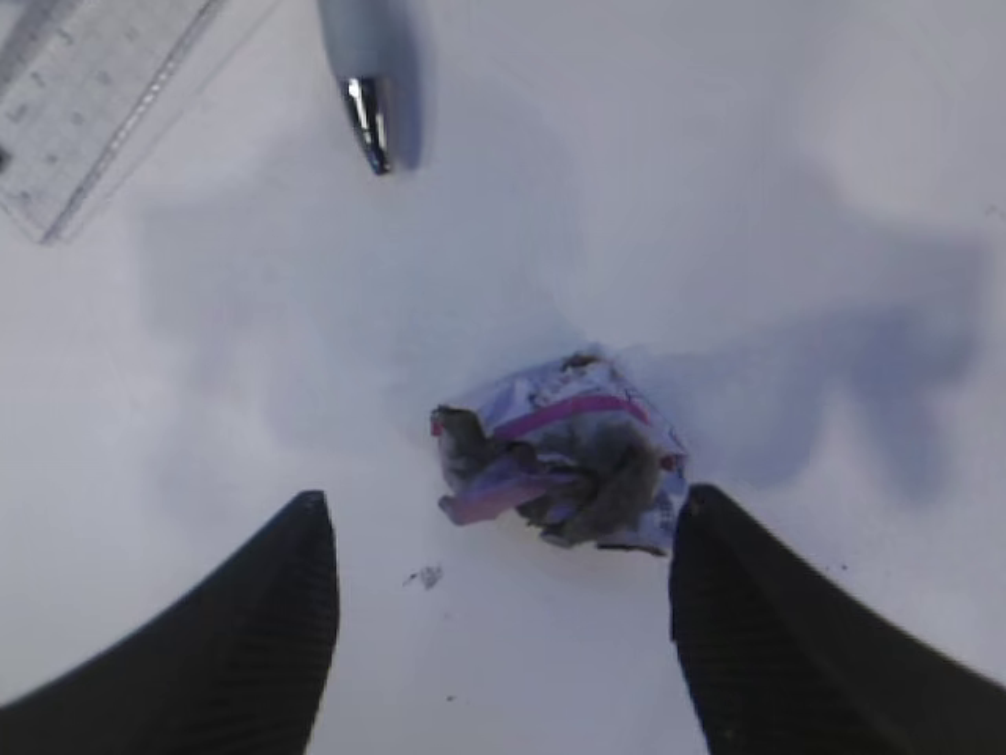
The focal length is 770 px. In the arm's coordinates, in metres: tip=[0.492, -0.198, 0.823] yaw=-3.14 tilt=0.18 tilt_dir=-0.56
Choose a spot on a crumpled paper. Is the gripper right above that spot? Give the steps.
Crumpled paper: at (558, 456)
Where the gripper would land: (506, 476)
Error right in the image ≈ 0.008 m
Error up in the image ≈ 0.005 m
Image right, in the arm's axes = (cos(yaw), sin(yaw)) = (cos(-3.14), sin(-3.14)) = (-1.000, -0.002)
Image up, in the arm's axes = (-sin(yaw), cos(yaw)) = (0.002, -1.000)
Move = error right * image right + error up * image up = 0.008 * (-1.000, -0.002) + 0.005 * (0.002, -1.000) = (-0.008, -0.005) m
Goal = tip + move = (0.492, -0.198) + (-0.008, -0.005) = (0.484, -0.203) m
Length of the move = sqrt((-0.008)^2 + (-0.005)^2) = 0.009 m
Lined up (within 0.02 m)? 0.009 < 0.02, so yes
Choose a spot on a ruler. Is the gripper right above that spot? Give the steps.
Ruler: at (98, 98)
Where the gripper would land: (506, 476)
Error right in the image ≈ -0.080 m
Error up in the image ≈ 0.059 m
Image right, in the arm's axes = (cos(yaw), sin(yaw)) = (cos(-3.14), sin(-3.14)) = (-1.000, -0.002)
Image up, in the arm's axes = (-sin(yaw), cos(yaw)) = (0.002, -1.000)
Move = error right * image right + error up * image up = -0.080 * (-1.000, -0.002) + 0.059 * (0.002, -1.000) = (0.080, -0.059) m
Goal = tip + move = (0.492, -0.198) + (0.080, -0.059) = (0.572, -0.257) m
Length of the move = sqrt(0.080^2 + (-0.059)^2) = 0.099 m
Lined up (within 0.02 m)? 0.099 >= 0.02, so no
